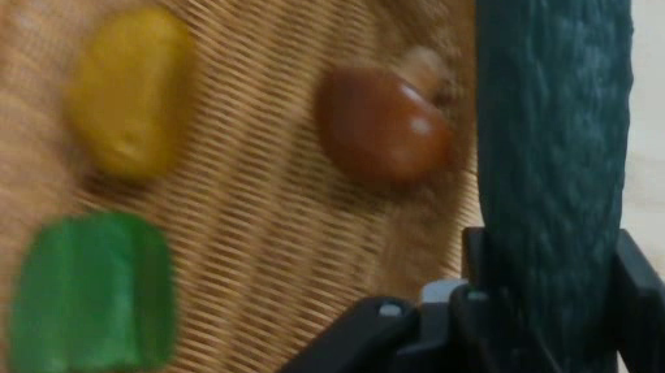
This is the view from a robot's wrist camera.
need width of the brown mushroom at column 383, row 122
(A) 12 centimeters (B) 6 centimeters (C) 3 centimeters (D) 23 centimeters
(B)

What distance separates the brown mushroom at column 383, row 122 from the camera?
(A) 344 centimeters (B) 37 centimeters (C) 164 centimeters (D) 78 centimeters
(B)

what depth is the green pepper at column 90, row 296 at
(A) 37 centimeters (B) 53 centimeters
(A)

